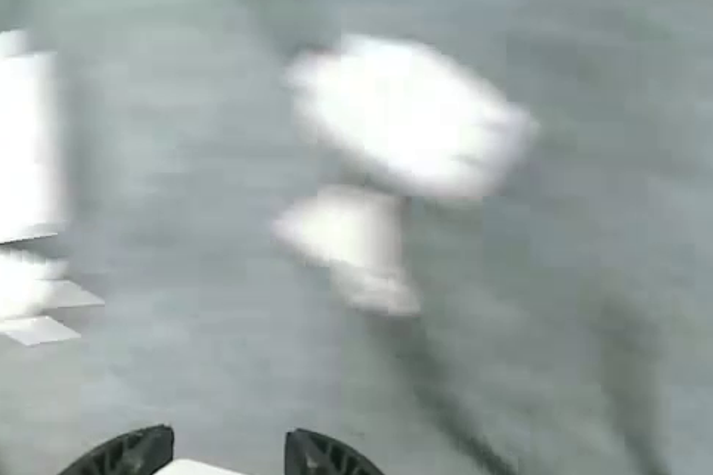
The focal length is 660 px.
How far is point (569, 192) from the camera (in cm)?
21.9
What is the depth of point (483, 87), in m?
0.21
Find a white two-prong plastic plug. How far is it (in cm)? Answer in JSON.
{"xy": [409, 115], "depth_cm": 21.3}
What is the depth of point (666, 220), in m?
0.22
